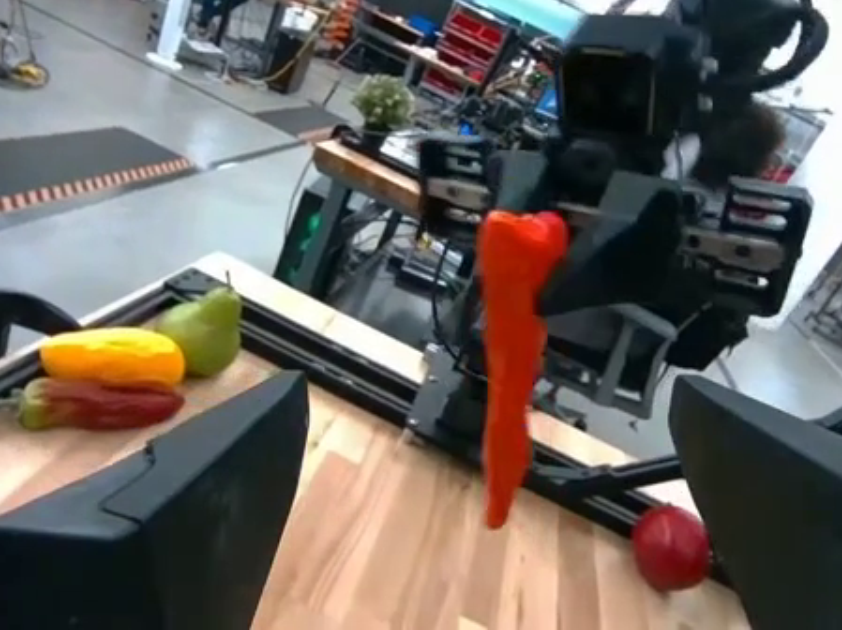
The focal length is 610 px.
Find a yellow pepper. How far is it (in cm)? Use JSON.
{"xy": [115, 355], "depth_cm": 52.0}
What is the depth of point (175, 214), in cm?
288.6
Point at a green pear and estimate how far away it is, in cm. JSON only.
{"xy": [207, 329], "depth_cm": 59.3}
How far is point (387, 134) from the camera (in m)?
1.82
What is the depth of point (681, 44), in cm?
27.9
